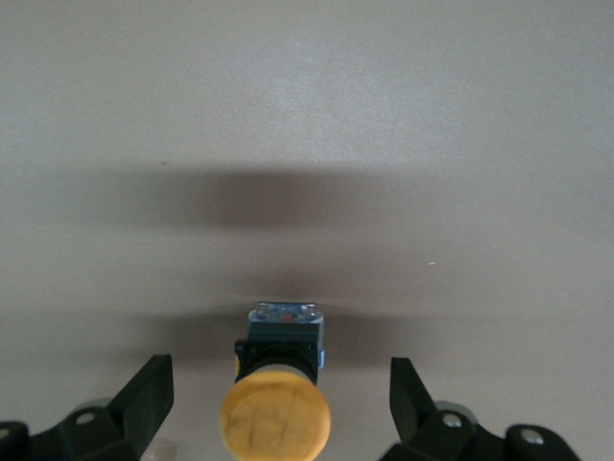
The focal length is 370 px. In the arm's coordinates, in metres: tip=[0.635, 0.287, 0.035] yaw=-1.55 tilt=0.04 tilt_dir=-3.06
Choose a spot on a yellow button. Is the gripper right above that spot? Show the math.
Yellow button: at (273, 415)
Going straight down, the gripper lands at: (284, 367)
Gap right in the picture ≈ -0.002 m
Gap up in the picture ≈ 0.005 m (measured parallel to the ground, though from here the point appears below the landing spot)
Picture right, in the arm's axes = (cos(yaw), sin(yaw)) = (cos(-1.55), sin(-1.55)) = (0.021, -1.000)
Picture up, in the arm's axes = (-sin(yaw), cos(yaw)) = (1.000, 0.021)
Move = gap right × picture right + gap up × picture up = -0.002 × (0.021, -1.000) + 0.005 × (1.000, 0.021) = (0.005, 0.002) m
New position = tip + move = (0.635, 0.287) + (0.005, 0.002) = (0.640, 0.289) m
Length of the move = √(0.005² + 0.002²) = 0.005 m
Lined up (within 0.02 m)? 0.005 < 0.02, so yes
